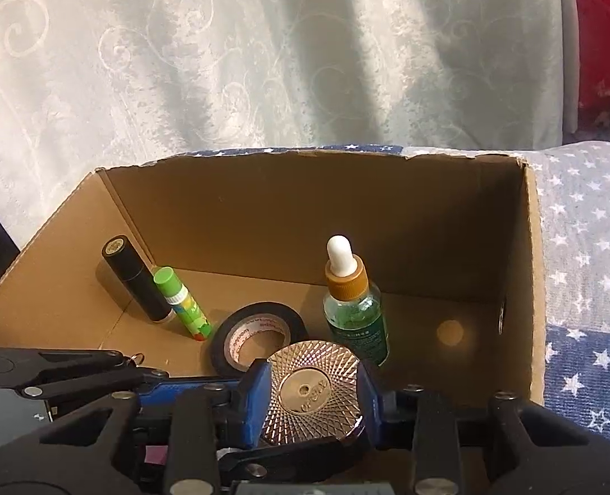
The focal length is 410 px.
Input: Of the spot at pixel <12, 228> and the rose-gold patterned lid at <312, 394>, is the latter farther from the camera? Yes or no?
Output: No.
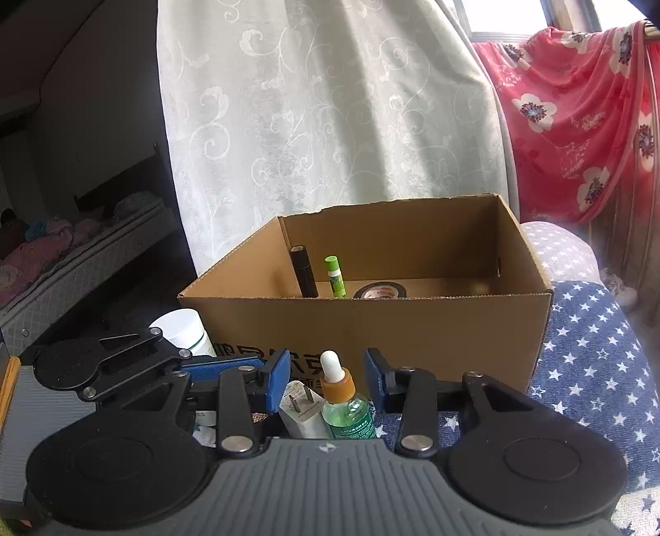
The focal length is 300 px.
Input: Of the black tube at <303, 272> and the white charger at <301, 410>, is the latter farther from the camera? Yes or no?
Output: No.
